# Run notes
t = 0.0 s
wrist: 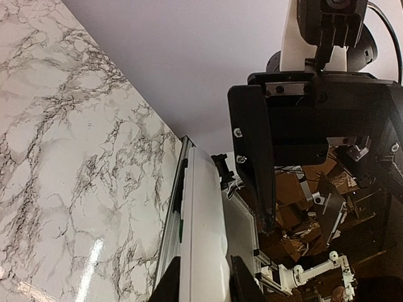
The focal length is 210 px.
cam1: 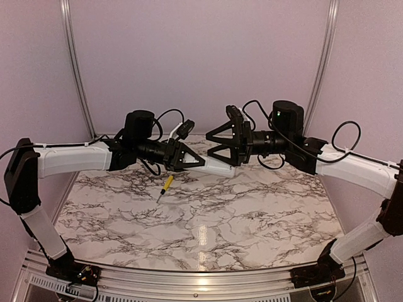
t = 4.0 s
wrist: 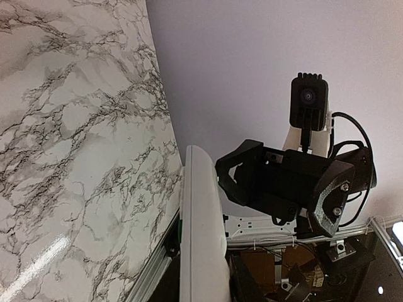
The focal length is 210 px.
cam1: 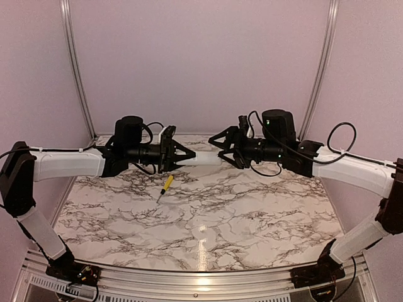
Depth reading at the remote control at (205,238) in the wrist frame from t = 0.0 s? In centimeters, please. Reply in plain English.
I'd estimate 8.0 cm.
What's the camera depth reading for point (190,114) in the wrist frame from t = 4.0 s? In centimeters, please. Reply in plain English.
70.7 cm from the camera.
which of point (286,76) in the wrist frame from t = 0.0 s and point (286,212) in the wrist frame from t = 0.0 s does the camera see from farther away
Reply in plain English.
Point (286,212) in the wrist frame from t = 0.0 s lies farther out.
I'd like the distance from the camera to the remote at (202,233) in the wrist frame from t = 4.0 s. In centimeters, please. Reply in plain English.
Roughly 8.2 cm from the viewpoint.
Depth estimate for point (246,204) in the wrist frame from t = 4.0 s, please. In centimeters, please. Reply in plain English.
Around 20.4 cm.
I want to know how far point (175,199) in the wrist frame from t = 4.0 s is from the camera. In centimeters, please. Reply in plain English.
62.7 cm or so.
